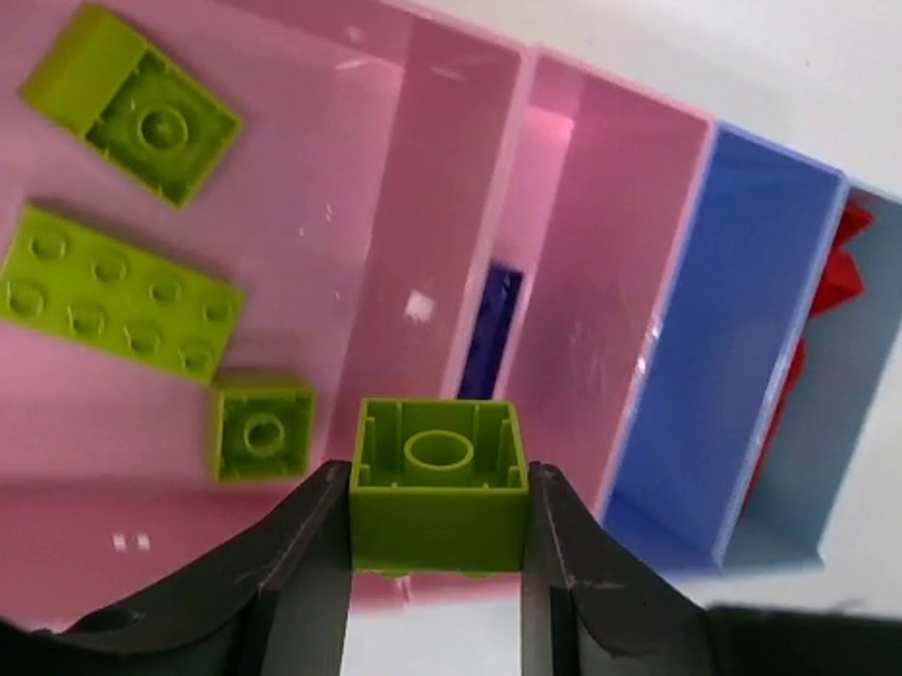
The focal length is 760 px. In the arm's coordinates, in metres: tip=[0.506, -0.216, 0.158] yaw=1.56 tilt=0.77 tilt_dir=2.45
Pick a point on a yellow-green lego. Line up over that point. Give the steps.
Yellow-green lego: at (259, 423)
Where the gripper would land: (425, 482)
Offset right in the picture ~ 0.001 m
Offset up in the picture ~ -0.023 m (as if seen from straight overhead; perspective puts the point's pixel above the landing spot)
Picture right, in the arm's axes = (cos(yaw), sin(yaw)) = (cos(1.56), sin(1.56)) = (0.011, 1.000)
Picture up, in the arm's axes = (-sin(yaw), cos(yaw)) = (-1.000, 0.011)
Move = offset right * picture right + offset up * picture up = 0.001 * (0.011, 1.000) + (-0.023) * (-1.000, 0.011) = (0.023, 0.001) m
Goal = tip + move = (0.506, -0.216) + (0.023, 0.001) = (0.529, -0.215) m
Distance to move = sqrt(0.023**2 + 0.001**2) = 0.023 m
Already lined up (within 0.02 m)? 0.023 >= 0.02, so no
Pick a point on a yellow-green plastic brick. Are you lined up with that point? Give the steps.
Yellow-green plastic brick: at (80, 284)
Where the gripper would land: (425, 482)
Offset right in the picture ~ -0.047 m
Offset up in the picture ~ 0.027 m
Picture right, in the arm's axes = (cos(yaw), sin(yaw)) = (cos(1.56), sin(1.56)) = (0.011, 1.000)
Picture up, in the arm's axes = (-sin(yaw), cos(yaw)) = (-1.000, 0.011)
Move = offset right * picture right + offset up * picture up = -0.047 * (0.011, 1.000) + 0.027 * (-1.000, 0.011) = (-0.028, -0.047) m
Goal = tip + move = (0.506, -0.216) + (-0.028, -0.047) = (0.478, -0.263) m
Distance to move = sqrt((-0.028)**2 + (-0.047)**2) = 0.055 m
Lined up (within 0.02 m)? 0.055 >= 0.02, so no
